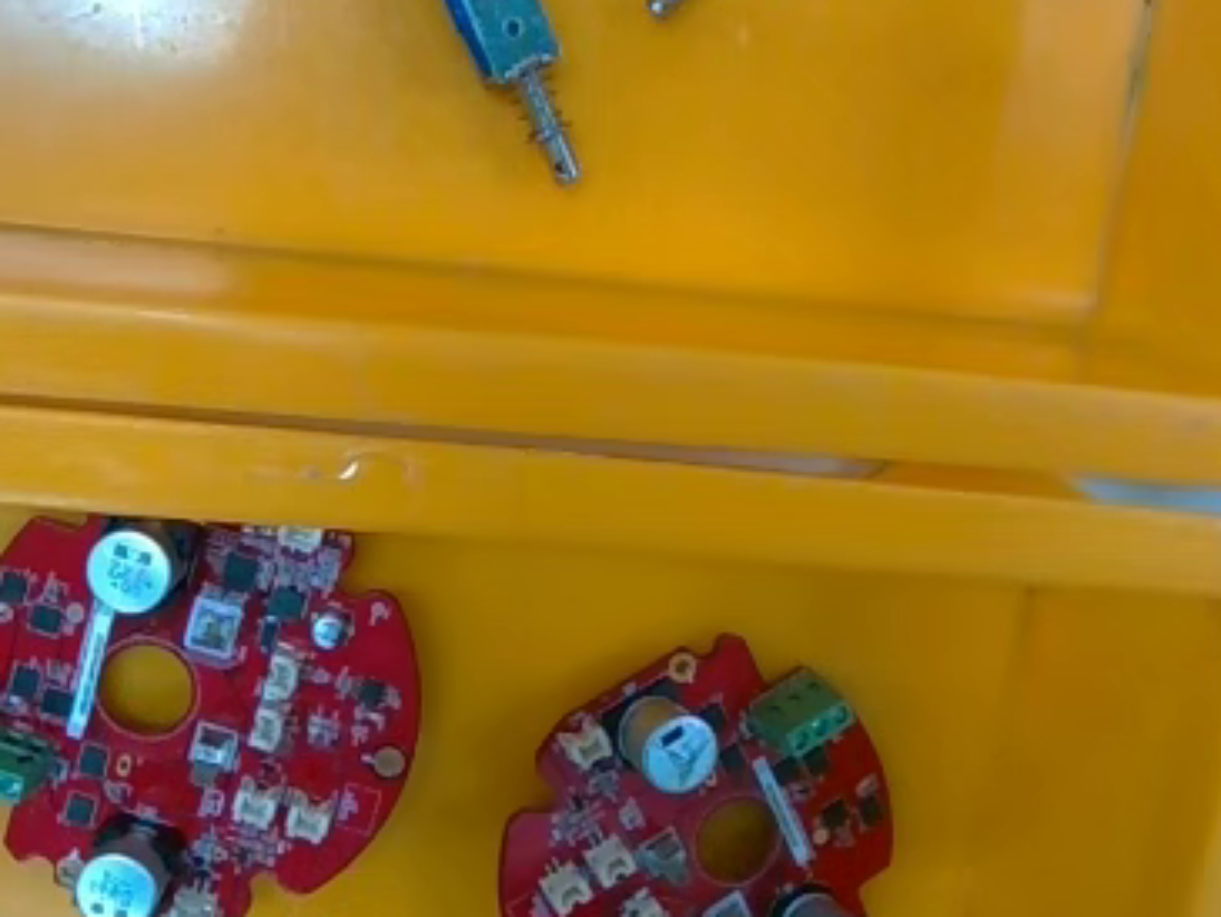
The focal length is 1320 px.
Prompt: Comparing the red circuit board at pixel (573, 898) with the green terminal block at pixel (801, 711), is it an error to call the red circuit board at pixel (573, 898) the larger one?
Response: no

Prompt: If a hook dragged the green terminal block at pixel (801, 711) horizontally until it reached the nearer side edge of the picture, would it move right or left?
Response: right

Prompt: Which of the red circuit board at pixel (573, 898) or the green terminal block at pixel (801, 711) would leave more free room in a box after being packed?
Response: the green terminal block

